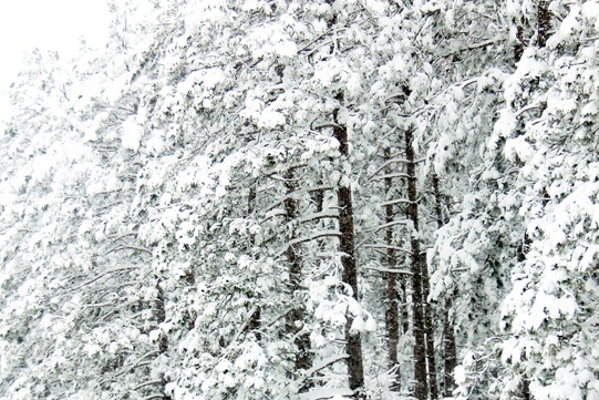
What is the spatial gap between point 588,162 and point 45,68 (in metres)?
17.0

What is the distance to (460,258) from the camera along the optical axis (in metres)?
15.0

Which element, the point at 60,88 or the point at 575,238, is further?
the point at 60,88

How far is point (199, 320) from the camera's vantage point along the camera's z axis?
15240 millimetres

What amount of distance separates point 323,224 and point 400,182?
2.53 meters

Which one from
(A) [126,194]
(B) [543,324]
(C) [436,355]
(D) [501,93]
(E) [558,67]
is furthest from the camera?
(C) [436,355]

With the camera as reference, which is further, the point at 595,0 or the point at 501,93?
the point at 501,93

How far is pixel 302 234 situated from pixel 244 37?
16.2 ft

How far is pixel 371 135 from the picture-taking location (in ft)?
59.6

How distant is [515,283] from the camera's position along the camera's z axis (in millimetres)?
10209

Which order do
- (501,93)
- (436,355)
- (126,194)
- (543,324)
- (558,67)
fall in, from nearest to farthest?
1. (543,324)
2. (558,67)
3. (501,93)
4. (126,194)
5. (436,355)

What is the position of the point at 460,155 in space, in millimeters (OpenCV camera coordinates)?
(3411, -921, 16382)

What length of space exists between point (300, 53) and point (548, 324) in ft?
26.4

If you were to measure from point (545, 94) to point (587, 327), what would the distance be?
3.38m

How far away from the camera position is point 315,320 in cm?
1582

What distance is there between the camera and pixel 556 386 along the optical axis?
32.8 feet

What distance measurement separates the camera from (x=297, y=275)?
16.3 m

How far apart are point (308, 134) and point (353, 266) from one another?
2.92 metres

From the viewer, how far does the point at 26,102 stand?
74.7 feet

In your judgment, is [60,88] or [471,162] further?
[60,88]

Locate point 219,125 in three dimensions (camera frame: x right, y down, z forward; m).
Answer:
(-1.73, -1.59, 16.14)

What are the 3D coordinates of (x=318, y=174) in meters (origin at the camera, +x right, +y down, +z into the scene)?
(0.40, -0.55, 16.77)

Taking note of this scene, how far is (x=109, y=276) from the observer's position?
1960 centimetres
